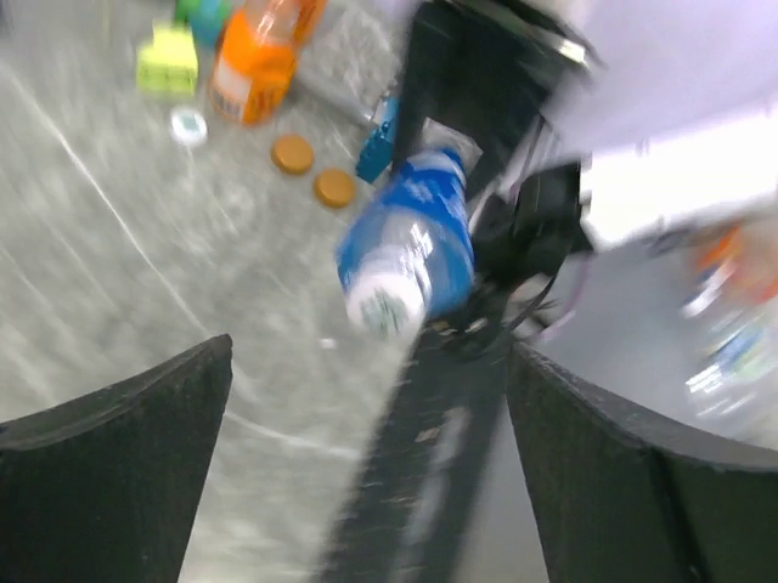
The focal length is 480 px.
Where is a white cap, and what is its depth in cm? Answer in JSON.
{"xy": [384, 303], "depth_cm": 18.1}
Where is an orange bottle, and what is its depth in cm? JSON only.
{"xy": [255, 67], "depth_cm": 38.4}
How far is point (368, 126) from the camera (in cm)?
50.0
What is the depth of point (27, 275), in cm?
32.2
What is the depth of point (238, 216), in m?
0.412
